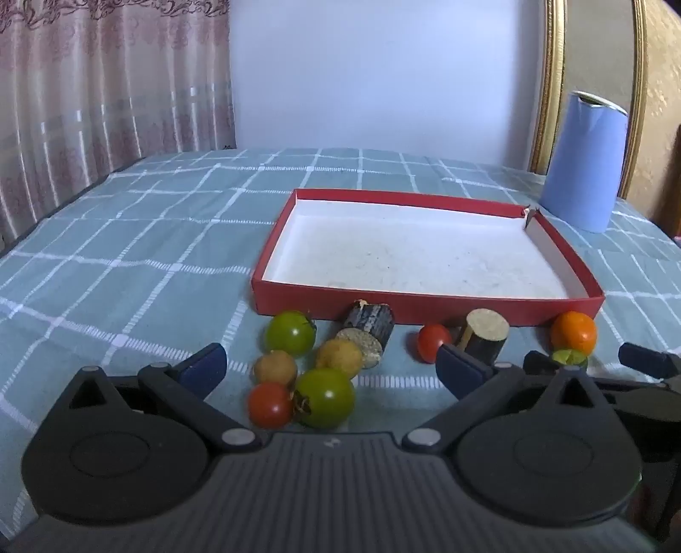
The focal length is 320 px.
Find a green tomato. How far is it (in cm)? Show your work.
Pixel: (292, 333)
Endpoints: (267, 326), (315, 338)
Span in the image = sqrt((315 - 267)**2 + (338 - 326)**2) = 49 px
Real span ~ 3.2 cm
Distance from the camera = focal length * real span / span in the image = 320 * 3.2 / 49 = 20.9 cm
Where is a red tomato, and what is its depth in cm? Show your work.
Pixel: (433, 334)
Endpoints: (419, 354), (444, 326)
Span in the image = sqrt((444 - 419)**2 + (354 - 326)**2) = 38 px
Real span ~ 2.6 cm
Distance from the camera = focal length * real span / span in the image = 320 * 2.6 / 38 = 21.9 cm
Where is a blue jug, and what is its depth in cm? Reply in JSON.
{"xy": [585, 167], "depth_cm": 37.3}
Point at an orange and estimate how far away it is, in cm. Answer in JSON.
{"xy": [573, 331], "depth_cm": 19.0}
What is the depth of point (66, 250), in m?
0.320
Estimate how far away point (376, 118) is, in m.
1.071
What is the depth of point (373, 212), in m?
0.383
